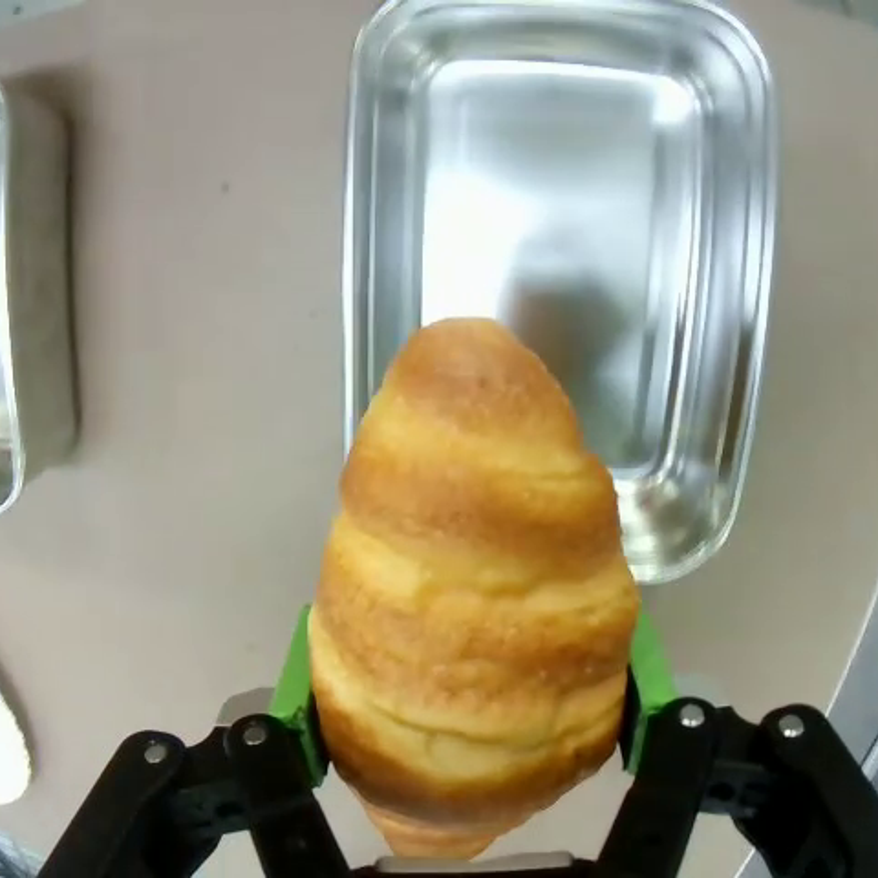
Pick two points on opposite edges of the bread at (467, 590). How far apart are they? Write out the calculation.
Physical size ≈ 5.3 cm
Edge pixels: (322, 568), (635, 617)
Size in pixels = sqrt((635 - 322)^2 + (617 - 568)^2) = 317 px
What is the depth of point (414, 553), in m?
0.10
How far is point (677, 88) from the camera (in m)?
0.20
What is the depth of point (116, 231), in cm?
24.9
